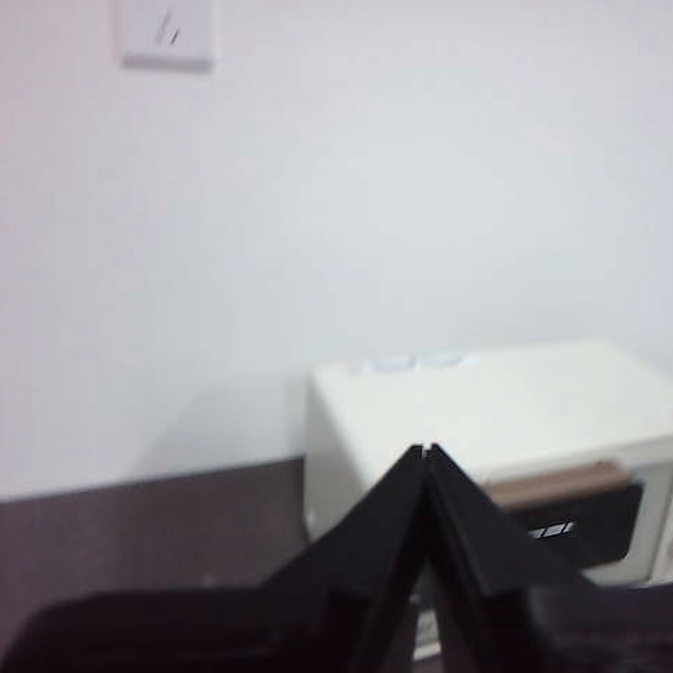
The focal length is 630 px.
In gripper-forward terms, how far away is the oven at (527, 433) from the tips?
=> 37.1 centimetres more.
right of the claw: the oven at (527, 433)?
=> yes
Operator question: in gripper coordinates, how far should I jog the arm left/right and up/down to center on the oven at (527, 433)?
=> You'd move 8.7 centimetres to the right and 19.4 centimetres down.
